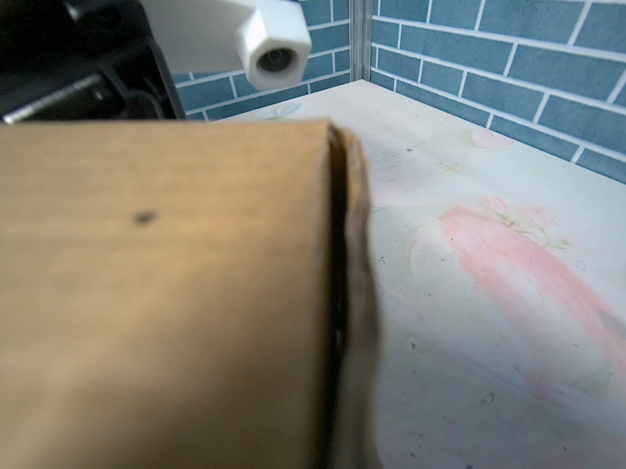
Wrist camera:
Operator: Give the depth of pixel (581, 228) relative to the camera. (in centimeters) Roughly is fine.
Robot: Around 22 cm.
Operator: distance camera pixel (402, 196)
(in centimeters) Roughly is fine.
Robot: Around 28 cm.
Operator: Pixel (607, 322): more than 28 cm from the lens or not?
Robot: No.
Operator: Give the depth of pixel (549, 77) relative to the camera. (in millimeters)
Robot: Around 312 mm.
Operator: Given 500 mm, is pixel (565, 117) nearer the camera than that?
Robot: Yes.
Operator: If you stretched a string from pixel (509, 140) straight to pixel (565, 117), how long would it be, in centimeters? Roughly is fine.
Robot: Around 6 cm.
